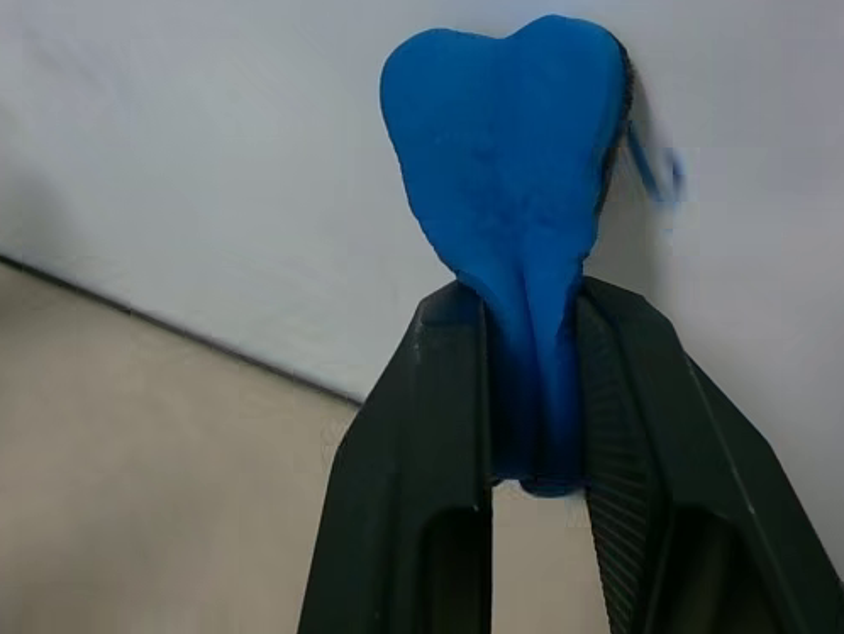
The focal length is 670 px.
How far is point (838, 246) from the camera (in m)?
0.104
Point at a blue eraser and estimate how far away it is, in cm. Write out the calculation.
Location: (502, 126)
Edges: (505, 38), (505, 477)
Span in pixels = 477 - 38 = 439 px
Actual span ≈ 6.3 cm
Distance = focal length × actual span / span in pixels = 670 × 6.3 / 439 = 9.6 cm
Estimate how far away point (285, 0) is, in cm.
11.6
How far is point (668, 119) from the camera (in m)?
0.102
